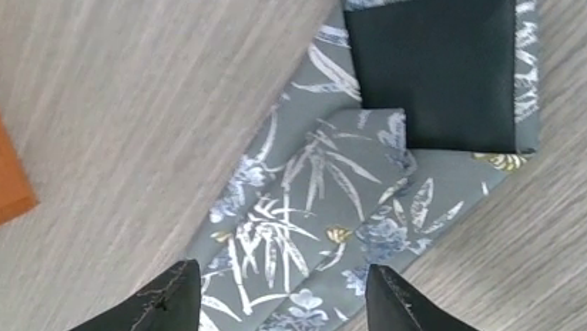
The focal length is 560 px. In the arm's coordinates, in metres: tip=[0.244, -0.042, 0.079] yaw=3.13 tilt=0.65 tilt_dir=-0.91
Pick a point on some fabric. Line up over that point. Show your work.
Fabric: at (328, 197)
Where the gripper would land: (352, 200)
Gap right in the picture ≈ -0.009 m
Gap up in the picture ≈ -0.001 m
Picture right, in the arm's axes = (cos(yaw), sin(yaw)) = (cos(3.13), sin(3.13)) = (-1.000, 0.012)
Picture up, in the arm's axes = (-sin(yaw), cos(yaw)) = (-0.012, -1.000)
Move = gap right × picture right + gap up × picture up = -0.009 × (-1.000, 0.012) + (-0.001) × (-0.012, -1.000) = (0.009, 0.001) m
Goal = tip + move = (0.244, -0.042) + (0.009, 0.001) = (0.253, -0.041) m
Distance to move = √(0.009² + 0.001²) = 0.009 m
Lined up before moving (within 0.02 m)? 0.009 < 0.02, so yes
